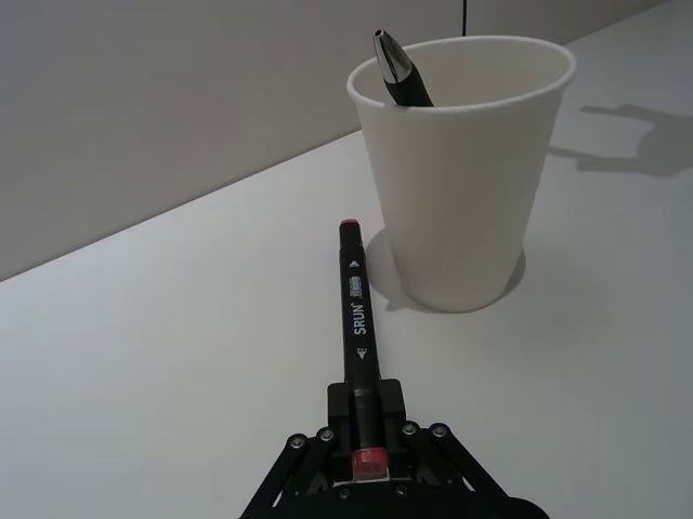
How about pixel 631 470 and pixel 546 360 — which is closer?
pixel 631 470

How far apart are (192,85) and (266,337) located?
0.662ft

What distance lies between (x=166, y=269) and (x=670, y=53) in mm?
559

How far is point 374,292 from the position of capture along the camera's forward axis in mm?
250

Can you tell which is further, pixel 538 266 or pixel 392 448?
pixel 538 266

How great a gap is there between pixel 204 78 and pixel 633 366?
1.067ft

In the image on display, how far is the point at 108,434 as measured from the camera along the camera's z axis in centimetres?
20.1

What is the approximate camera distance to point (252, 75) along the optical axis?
0.336 m

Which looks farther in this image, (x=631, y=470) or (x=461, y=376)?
(x=461, y=376)

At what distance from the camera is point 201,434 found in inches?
7.72

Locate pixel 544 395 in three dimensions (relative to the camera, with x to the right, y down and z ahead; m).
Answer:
(0.087, 0.063, 0.188)

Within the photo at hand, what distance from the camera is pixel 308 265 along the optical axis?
10.91 inches

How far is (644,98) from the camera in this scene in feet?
1.282

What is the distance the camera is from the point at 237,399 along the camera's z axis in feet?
0.684

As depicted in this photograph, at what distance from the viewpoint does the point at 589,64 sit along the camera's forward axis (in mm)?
475

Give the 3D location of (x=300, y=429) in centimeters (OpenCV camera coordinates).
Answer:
(-2.2, 8.0, 19.3)

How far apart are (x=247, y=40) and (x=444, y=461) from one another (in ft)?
1.026

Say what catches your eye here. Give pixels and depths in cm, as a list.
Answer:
- slim black marker pen (356, 308): 20.3 cm
- plain white paper cup (460, 184): 16.4 cm
